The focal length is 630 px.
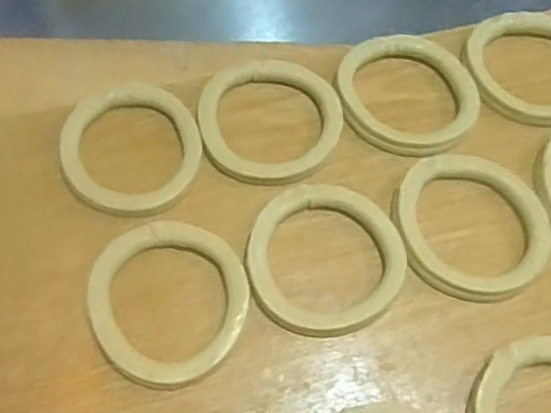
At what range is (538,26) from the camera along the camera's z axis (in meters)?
0.712

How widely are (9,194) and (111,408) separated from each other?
225mm

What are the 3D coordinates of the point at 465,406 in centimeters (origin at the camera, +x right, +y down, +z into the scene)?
(15.7, 16.5, 53.1)

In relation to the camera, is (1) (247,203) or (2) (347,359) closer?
(2) (347,359)

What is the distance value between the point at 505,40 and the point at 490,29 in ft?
0.067

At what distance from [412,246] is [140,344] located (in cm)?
25.9

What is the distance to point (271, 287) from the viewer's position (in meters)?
0.553

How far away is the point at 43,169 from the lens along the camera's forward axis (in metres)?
0.602

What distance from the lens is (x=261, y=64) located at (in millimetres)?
669

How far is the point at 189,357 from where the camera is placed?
52.5 cm

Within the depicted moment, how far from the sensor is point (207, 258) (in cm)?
56.1

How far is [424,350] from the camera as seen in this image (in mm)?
550

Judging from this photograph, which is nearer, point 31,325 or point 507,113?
point 31,325

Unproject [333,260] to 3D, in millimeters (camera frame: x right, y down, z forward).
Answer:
(53, 49, 578)

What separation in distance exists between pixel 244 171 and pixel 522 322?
0.288m

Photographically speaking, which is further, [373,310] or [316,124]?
[316,124]

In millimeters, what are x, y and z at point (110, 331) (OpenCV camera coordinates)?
(-139, 105, 526)

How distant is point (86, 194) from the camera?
1.950ft

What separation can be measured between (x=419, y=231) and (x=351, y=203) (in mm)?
67

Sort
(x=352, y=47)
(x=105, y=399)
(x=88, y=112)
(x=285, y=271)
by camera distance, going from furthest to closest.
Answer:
(x=352, y=47) → (x=88, y=112) → (x=285, y=271) → (x=105, y=399)

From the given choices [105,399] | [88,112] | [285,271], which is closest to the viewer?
[105,399]

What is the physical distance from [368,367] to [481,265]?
0.488 feet

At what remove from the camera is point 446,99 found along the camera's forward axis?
68.2cm
